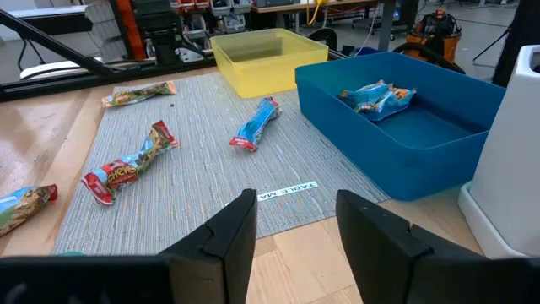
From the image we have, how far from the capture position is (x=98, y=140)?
1.339 ft

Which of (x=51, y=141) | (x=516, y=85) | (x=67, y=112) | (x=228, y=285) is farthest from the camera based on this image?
(x=67, y=112)

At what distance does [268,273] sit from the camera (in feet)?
0.698

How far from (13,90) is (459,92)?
0.834 metres

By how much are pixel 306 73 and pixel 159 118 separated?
25.2 centimetres

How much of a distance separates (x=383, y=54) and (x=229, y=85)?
0.967ft

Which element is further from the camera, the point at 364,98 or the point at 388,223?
the point at 364,98

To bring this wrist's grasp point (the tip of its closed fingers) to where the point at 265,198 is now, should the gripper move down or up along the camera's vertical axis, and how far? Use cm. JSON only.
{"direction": "down", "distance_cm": 2.7}

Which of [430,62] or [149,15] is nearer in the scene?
[149,15]

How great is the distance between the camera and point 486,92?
32.7cm

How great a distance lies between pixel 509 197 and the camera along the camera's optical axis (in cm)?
18.3

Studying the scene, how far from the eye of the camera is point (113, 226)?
0.264 meters

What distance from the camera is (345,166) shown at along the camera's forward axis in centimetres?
31.8

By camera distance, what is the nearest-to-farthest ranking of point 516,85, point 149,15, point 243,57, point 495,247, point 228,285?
1. point 228,285
2. point 516,85
3. point 495,247
4. point 149,15
5. point 243,57

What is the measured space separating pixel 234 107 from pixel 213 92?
0.093 metres

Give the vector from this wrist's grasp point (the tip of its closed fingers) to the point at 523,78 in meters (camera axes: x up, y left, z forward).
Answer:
(0.062, -0.134, 0.047)

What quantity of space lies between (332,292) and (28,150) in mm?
460

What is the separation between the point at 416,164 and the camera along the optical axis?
9.22 inches

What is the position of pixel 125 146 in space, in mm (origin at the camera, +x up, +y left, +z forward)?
(11, 208, 388)

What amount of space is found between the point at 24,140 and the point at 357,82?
1.781 ft

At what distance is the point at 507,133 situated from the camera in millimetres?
175

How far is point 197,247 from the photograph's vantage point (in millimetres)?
61

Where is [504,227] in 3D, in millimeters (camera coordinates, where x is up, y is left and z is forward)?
(-52, -164, 192)

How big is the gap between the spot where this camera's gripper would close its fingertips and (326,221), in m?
0.154

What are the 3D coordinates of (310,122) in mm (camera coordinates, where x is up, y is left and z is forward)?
(48, -59, 410)

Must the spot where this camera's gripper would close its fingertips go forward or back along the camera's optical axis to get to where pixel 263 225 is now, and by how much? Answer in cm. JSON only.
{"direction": "forward", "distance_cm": 14.3}

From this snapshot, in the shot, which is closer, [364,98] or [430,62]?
[364,98]
